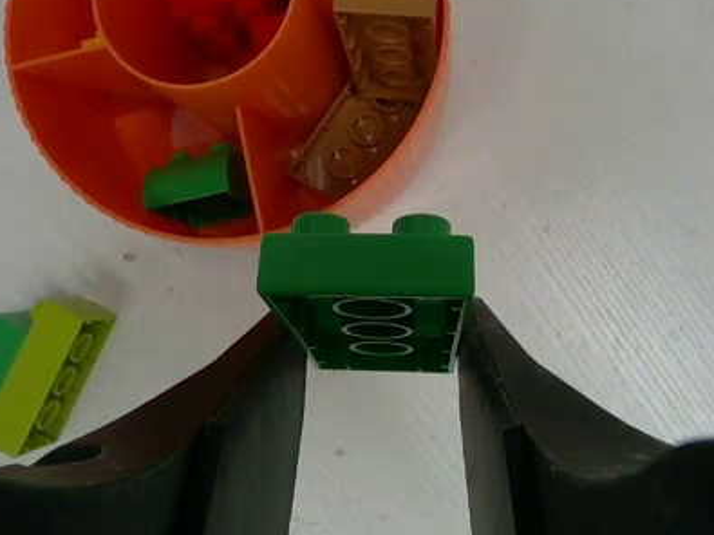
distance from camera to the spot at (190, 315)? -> 328 millimeters
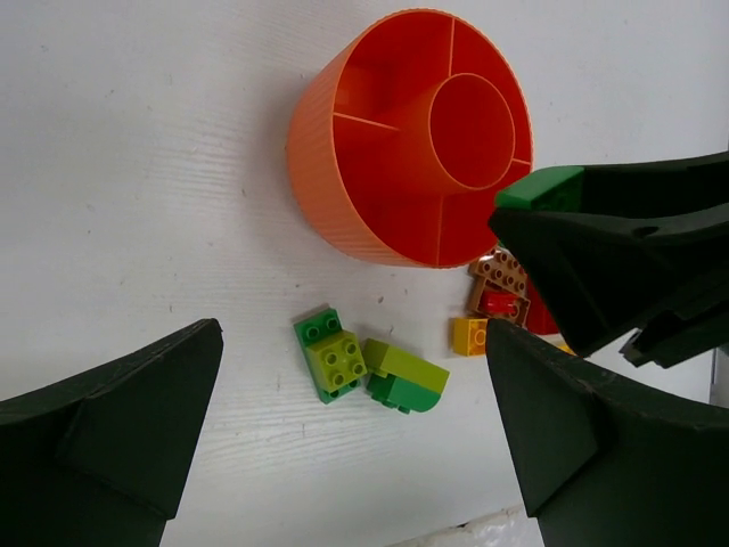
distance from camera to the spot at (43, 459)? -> 70 millimeters
